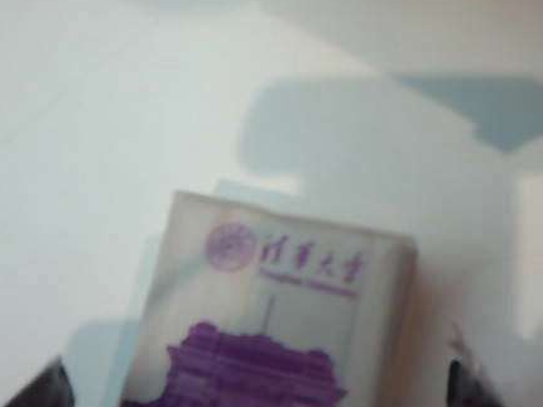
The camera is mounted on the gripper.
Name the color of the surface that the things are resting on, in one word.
White
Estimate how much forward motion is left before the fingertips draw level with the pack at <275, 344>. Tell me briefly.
Something like 1.3 centimetres.
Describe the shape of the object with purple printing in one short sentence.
It is a rectangular block shape with flat sides.
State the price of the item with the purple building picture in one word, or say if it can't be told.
Unknown
